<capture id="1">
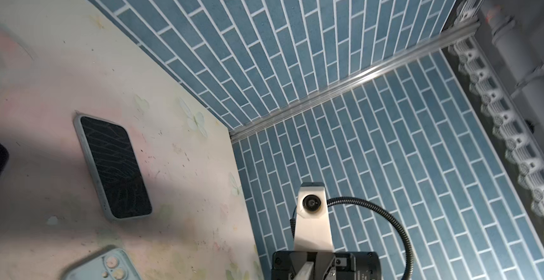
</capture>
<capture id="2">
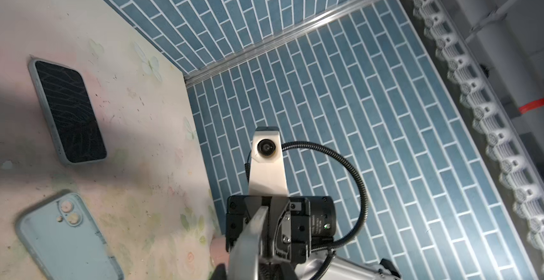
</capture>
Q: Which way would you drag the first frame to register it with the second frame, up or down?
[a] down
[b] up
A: b
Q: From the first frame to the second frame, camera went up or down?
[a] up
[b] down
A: b
